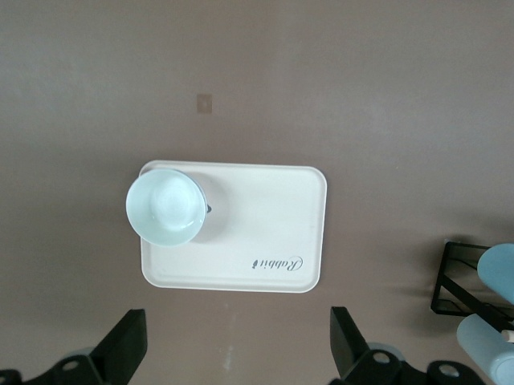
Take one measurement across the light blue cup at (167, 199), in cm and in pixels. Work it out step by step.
True size: about 12.0 cm
Edge pixels: (167, 169), (167, 246)
Apparent size = 246 - 169 = 77 px
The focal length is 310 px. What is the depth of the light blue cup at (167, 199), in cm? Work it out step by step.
Distance from the camera = focal length * true size / apparent size = 310 * 12.0 / 77 = 48.3 cm
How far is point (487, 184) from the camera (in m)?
0.510
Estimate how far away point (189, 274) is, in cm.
54.6
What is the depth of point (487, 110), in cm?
48.6
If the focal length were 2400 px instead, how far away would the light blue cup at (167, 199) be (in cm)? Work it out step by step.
Distance from the camera = focal length * true size / apparent size = 2400 * 12.0 / 77 = 374.0 cm
